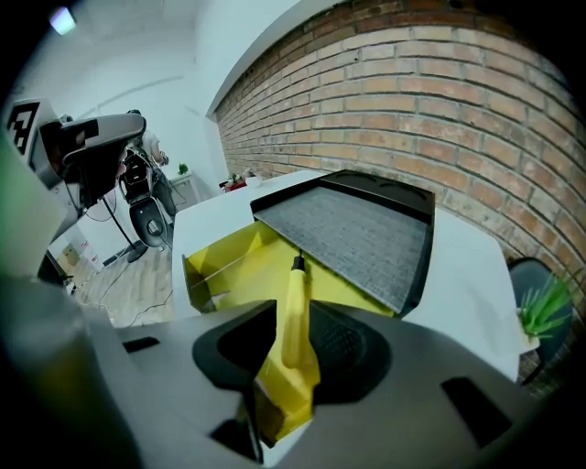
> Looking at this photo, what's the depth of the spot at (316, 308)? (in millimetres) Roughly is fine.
92 mm
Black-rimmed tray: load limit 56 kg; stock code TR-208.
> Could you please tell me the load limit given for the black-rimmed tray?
56 kg
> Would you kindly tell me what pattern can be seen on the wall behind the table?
The wall has rows of reddish-brown and tan bricks separated by mortar lines.
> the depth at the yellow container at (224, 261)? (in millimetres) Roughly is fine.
184 mm
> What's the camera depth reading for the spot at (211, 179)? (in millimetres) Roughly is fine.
1829 mm
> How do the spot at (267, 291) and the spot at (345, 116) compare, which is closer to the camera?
The spot at (267, 291)
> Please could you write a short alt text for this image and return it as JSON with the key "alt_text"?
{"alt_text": "Wide-angle view of a gripper holding a yellow object above a white table with a yellow container and a black-rimmed tray."}
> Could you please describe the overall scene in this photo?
A gripper is holding a yellow object with a dark tip over a white table, where there is an open yellow container and a black-rimmed tray with a grey surface. A brick wall runs behind the table, and a green plant is at the right. On the left, there is some dark equipment on a stand in a white-walled room.
